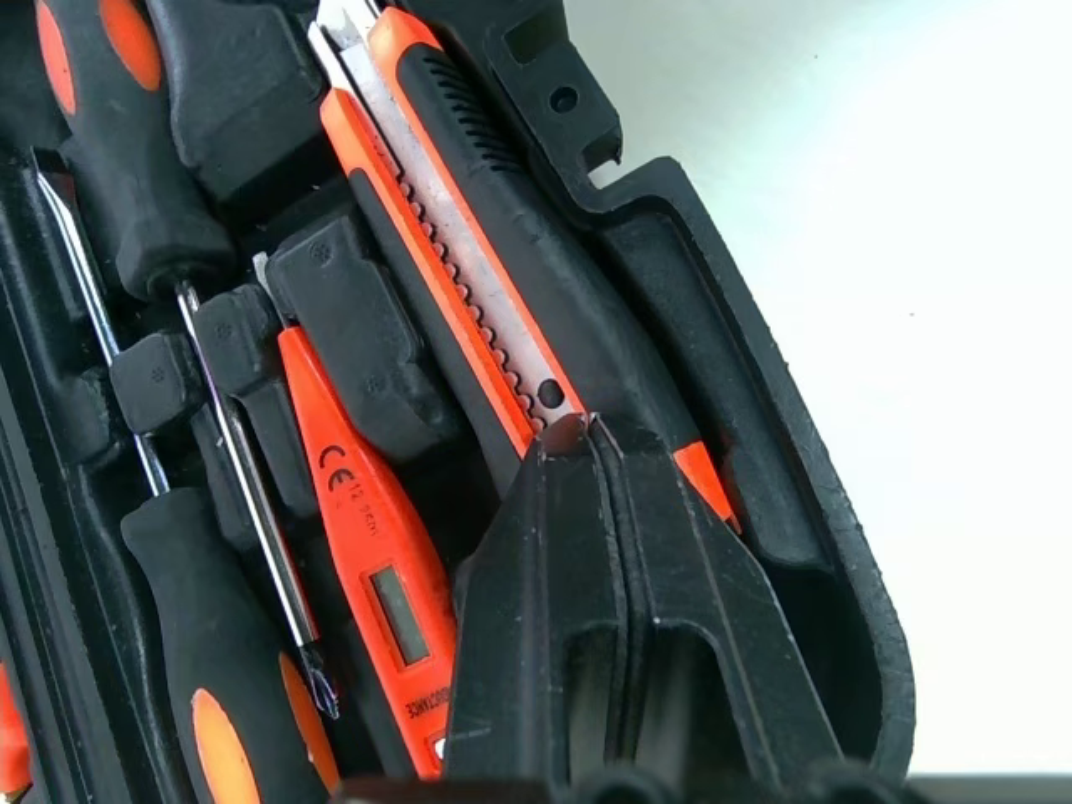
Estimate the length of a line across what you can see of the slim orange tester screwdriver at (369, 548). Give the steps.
Physical size ≈ 1.7 cm
Endpoints: (333, 562), (425, 527)
Apparent size = sqrt((425 - 333)^2 + (562 - 527)^2) = 98 px
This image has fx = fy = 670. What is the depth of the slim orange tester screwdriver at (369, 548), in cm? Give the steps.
Distance from the camera = focal length * physical size / apparent size = 670 * 1.7 / 98 = 11.6 cm
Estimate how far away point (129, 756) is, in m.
0.123
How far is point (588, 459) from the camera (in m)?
0.086
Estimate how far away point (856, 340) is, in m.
0.124
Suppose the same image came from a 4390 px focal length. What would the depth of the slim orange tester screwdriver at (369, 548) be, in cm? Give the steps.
Distance from the camera = focal length * physical size / apparent size = 4390 * 1.7 / 98 = 76.2 cm
